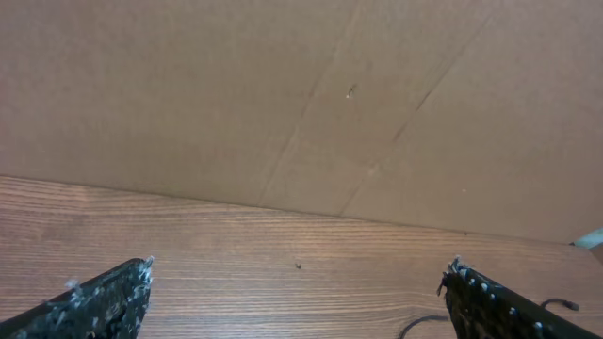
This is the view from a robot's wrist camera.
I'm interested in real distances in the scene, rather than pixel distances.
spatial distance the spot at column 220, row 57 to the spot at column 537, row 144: 487 mm
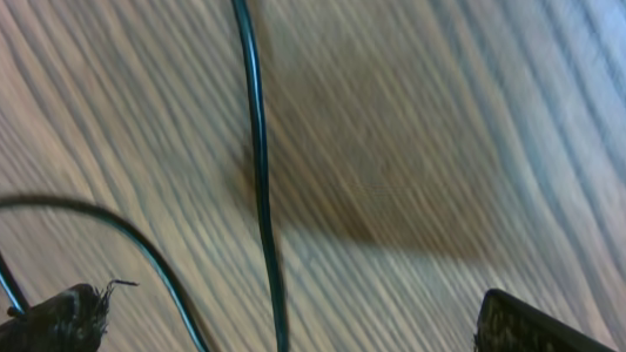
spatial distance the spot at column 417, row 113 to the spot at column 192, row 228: 104 mm
